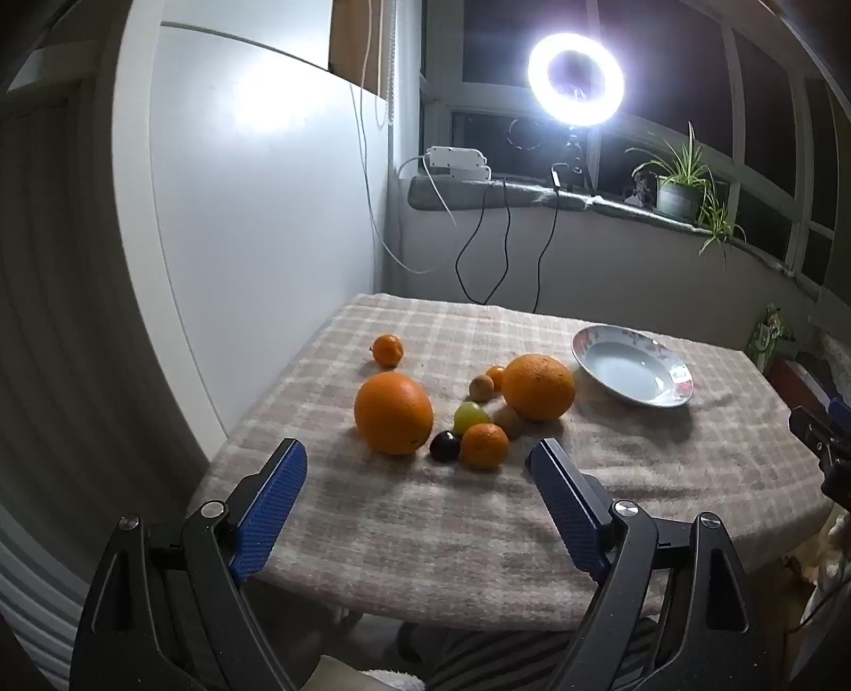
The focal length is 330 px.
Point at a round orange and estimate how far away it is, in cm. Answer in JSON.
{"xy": [394, 412], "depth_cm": 24.9}
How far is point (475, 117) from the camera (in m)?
1.198
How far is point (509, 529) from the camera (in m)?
0.209
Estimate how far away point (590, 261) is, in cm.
69.5
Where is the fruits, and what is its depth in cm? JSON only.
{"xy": [468, 410], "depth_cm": 28.8}
